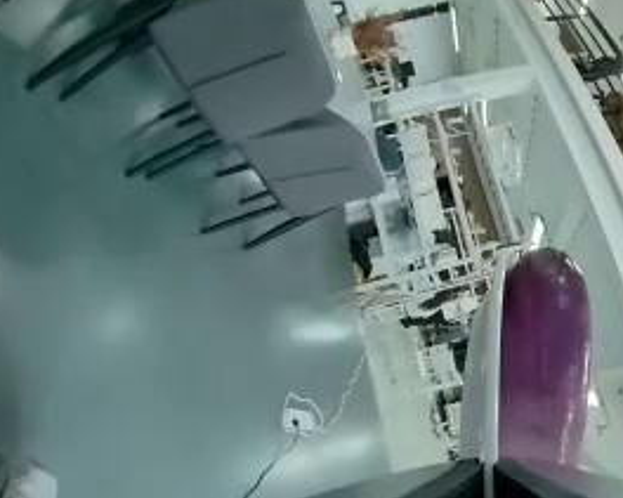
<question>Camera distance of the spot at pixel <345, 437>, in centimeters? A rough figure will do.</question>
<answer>That's 230cm.</answer>
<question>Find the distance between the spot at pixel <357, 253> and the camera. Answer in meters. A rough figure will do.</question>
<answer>The spot at pixel <357, 253> sits about 3.62m away.</answer>
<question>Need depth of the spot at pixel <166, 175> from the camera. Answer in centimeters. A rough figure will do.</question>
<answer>It's 154cm away.</answer>
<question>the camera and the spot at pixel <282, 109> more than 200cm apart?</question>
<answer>no</answer>
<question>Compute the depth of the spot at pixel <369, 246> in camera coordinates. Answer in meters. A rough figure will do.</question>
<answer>I'd estimate 3.84m.</answer>
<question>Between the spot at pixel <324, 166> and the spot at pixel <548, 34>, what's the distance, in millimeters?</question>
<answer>Around 4337mm, point to point.</answer>
